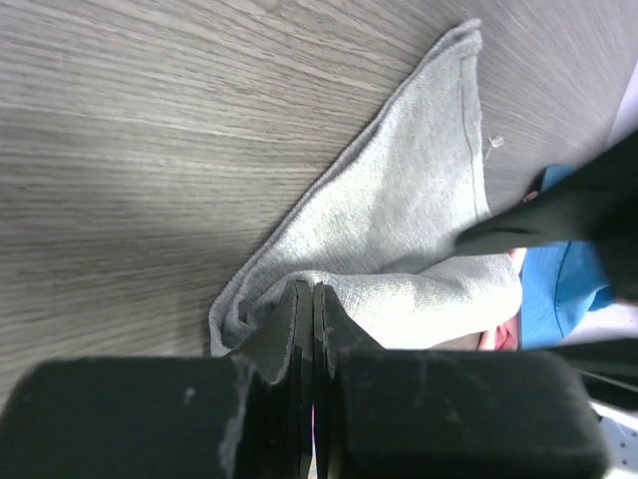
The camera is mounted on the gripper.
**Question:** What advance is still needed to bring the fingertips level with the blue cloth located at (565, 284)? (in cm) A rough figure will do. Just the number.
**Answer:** 14

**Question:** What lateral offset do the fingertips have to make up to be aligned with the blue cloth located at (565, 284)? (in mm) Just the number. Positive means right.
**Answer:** +256

